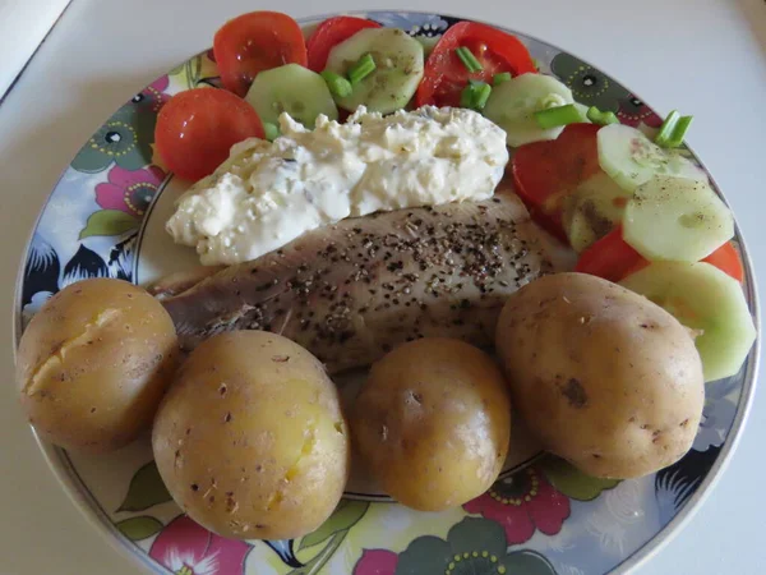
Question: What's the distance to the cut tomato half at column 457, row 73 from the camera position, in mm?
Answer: Roughly 419 millimeters.

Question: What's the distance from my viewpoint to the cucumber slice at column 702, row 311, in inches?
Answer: Close to 13.1 inches.

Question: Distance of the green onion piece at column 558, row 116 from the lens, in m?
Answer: It's about 0.395 meters away.

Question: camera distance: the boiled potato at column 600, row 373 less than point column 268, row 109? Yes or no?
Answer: yes

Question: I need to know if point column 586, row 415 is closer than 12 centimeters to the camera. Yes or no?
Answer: no

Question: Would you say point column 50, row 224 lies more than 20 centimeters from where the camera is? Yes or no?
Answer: yes

